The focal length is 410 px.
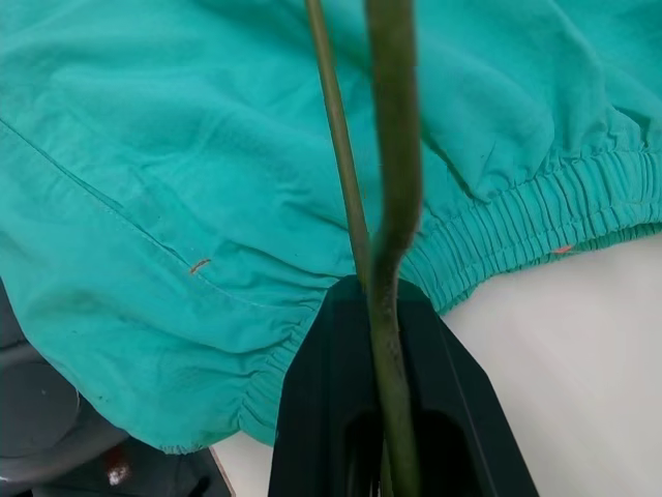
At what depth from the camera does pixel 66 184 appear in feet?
0.396

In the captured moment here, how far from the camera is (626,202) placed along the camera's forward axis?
0.325 feet

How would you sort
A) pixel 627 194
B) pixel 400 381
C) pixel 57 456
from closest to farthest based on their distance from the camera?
pixel 400 381 < pixel 627 194 < pixel 57 456

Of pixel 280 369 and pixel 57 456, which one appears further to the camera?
pixel 57 456

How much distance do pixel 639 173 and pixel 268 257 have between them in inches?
3.78

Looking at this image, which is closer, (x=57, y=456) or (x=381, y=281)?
(x=381, y=281)

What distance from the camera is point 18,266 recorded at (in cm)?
11.6

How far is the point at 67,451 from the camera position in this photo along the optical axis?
10.20 inches

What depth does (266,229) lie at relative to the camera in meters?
0.110

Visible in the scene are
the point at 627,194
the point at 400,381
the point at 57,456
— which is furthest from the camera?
the point at 57,456

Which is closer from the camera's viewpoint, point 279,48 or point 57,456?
point 279,48

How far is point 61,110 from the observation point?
0.417 feet

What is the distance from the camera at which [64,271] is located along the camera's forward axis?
112 millimetres

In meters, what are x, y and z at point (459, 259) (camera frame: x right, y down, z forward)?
(0.034, 0.003, 0.105)

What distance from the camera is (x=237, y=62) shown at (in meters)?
0.124

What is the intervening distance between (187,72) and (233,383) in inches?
3.67

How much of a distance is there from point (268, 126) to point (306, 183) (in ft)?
0.067

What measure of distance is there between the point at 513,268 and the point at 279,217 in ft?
0.205

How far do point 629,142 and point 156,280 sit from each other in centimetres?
12.9

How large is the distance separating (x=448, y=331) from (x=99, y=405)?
9.5cm

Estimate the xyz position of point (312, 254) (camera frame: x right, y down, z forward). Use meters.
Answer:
(-0.004, 0.001, 0.107)

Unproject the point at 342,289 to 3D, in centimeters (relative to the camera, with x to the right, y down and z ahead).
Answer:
(0.3, 0.8, 8.0)

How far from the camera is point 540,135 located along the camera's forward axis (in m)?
0.103
